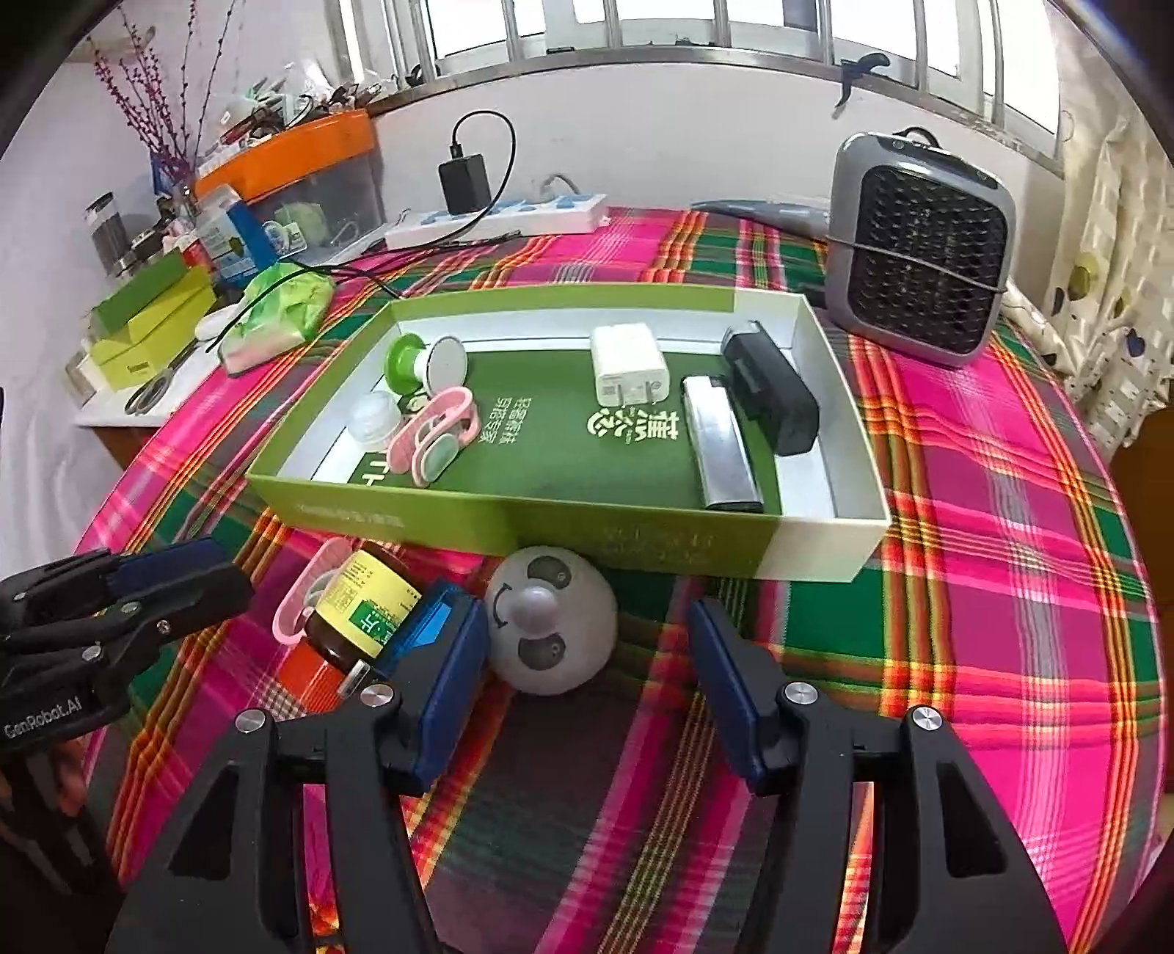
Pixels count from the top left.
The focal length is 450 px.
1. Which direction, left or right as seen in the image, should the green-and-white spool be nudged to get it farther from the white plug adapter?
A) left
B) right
A)
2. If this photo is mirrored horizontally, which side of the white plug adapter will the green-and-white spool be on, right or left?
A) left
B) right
B)
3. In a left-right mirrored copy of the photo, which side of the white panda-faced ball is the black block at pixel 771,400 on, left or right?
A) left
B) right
A)
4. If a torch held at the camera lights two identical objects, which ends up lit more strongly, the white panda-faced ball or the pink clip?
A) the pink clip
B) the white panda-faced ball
B)
